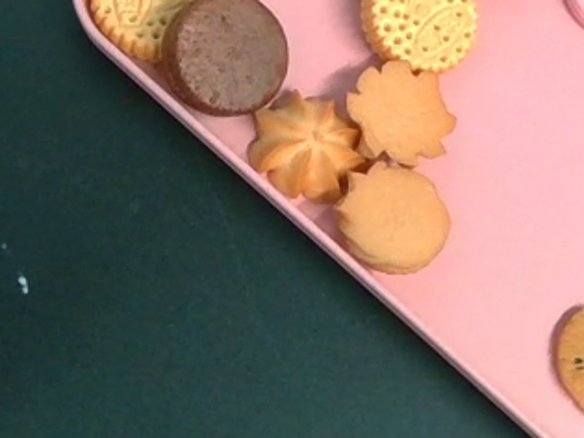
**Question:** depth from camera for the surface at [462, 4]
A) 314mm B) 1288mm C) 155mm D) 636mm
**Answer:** A

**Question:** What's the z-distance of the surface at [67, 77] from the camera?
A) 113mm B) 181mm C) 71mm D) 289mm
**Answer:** D

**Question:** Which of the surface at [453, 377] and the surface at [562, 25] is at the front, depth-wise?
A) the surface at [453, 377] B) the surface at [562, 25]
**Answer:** A

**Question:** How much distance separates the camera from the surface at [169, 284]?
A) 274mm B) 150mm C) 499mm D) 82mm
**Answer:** A

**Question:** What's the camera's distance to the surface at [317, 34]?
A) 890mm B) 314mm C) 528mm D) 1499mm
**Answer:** B

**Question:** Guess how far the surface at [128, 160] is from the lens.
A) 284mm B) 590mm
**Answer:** A

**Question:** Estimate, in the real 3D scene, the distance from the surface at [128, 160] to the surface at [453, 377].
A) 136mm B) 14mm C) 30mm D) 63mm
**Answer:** A

